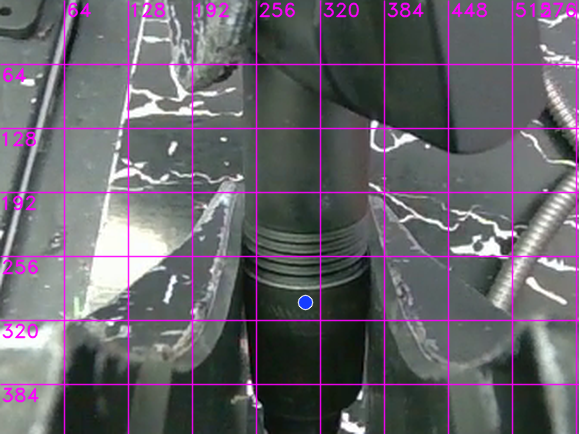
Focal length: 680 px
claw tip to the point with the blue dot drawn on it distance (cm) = 4.5
